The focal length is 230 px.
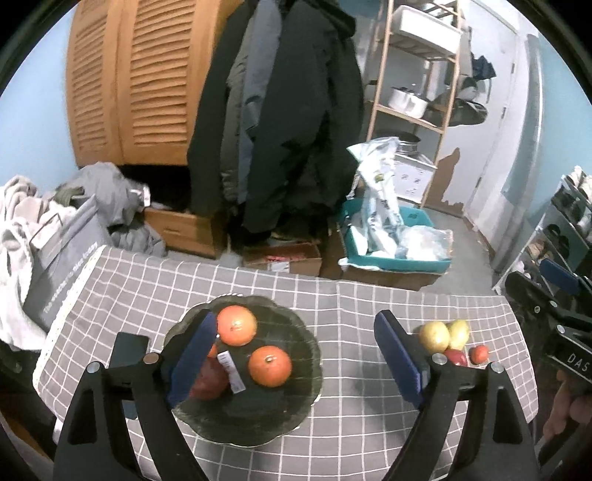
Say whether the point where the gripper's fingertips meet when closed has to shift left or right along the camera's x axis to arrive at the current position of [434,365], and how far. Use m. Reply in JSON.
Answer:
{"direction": "right", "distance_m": 0.053}

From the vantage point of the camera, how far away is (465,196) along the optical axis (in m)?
1.53

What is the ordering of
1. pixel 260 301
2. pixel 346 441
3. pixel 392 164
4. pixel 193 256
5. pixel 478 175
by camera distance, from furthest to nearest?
pixel 478 175, pixel 193 256, pixel 392 164, pixel 260 301, pixel 346 441

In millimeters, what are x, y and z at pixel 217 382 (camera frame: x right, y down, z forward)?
(-103, 176, 253)

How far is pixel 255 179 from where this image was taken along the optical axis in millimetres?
538

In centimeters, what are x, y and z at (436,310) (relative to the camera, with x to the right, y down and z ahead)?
(32.0, 13.6, 42.8)

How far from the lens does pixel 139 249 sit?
72.5 cm

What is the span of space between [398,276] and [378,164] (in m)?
0.32

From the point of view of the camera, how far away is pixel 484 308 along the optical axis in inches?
17.25

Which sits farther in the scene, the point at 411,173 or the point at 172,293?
the point at 411,173

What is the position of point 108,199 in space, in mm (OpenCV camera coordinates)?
(-607, -163, 546)

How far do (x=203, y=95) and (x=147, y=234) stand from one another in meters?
0.59

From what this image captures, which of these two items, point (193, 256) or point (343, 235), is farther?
point (193, 256)

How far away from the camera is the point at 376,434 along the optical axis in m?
0.24

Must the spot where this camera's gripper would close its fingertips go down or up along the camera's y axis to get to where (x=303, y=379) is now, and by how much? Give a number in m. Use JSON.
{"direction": "down", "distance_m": 0.163}

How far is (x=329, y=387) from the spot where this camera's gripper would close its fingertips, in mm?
243

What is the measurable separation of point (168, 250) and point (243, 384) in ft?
2.71

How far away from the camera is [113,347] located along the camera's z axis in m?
0.28

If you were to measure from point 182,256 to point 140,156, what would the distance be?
1.539 ft

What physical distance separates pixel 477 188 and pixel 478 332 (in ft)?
5.56

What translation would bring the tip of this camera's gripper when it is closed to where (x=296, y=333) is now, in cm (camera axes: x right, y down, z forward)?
(0.3, 9.6, 20.9)

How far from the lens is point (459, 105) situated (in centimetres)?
56.9

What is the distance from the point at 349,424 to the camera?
251mm

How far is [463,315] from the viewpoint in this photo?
16.87 inches

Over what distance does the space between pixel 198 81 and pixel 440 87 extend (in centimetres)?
103.4

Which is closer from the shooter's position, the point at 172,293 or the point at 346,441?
the point at 346,441

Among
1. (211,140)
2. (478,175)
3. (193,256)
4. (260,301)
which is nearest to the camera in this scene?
(260,301)
